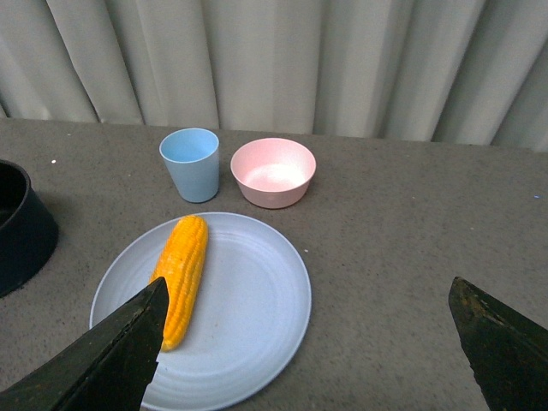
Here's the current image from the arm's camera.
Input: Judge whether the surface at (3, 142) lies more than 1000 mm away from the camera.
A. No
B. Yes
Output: A. No
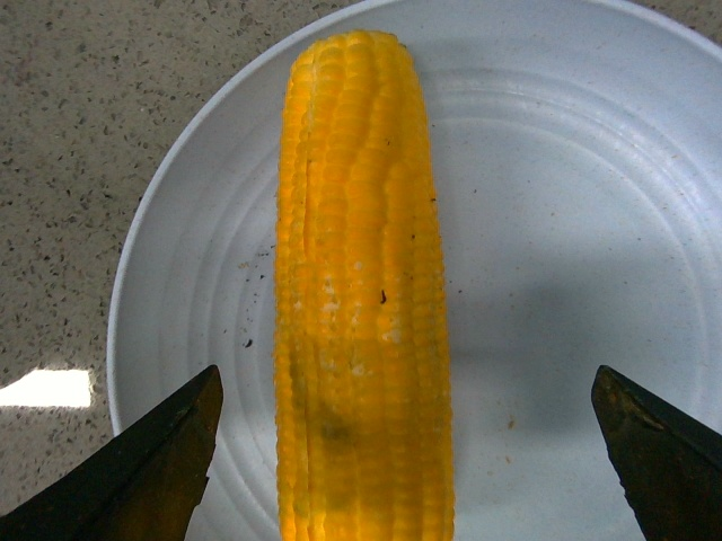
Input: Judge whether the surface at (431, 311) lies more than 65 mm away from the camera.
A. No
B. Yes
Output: B. Yes
